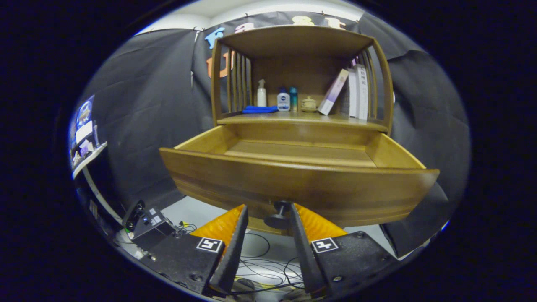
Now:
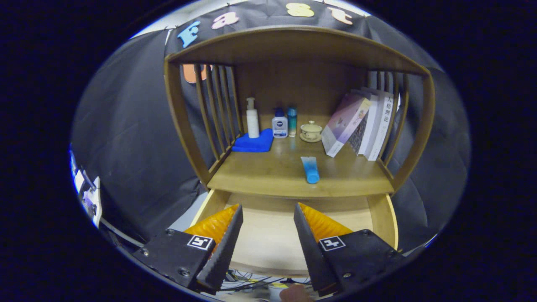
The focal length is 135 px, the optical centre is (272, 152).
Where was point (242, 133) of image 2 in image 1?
[252, 105]
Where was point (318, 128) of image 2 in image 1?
[314, 100]
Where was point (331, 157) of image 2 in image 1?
[324, 114]
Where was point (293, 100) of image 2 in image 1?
[295, 84]
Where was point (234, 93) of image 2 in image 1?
[250, 78]
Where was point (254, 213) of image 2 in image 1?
[252, 155]
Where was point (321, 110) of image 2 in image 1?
[317, 91]
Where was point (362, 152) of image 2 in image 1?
[352, 112]
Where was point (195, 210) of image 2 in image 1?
hidden
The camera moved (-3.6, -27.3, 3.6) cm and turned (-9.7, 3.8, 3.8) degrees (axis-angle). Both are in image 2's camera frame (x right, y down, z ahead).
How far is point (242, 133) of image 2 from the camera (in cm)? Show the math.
In image 1: (252, 105)
Lens distortion: too large to triangulate
Estimated depth ≈ 57.9 cm
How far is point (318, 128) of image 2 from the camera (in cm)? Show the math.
In image 1: (314, 100)
Lens distortion: too large to triangulate
Estimated depth ≈ 48.5 cm
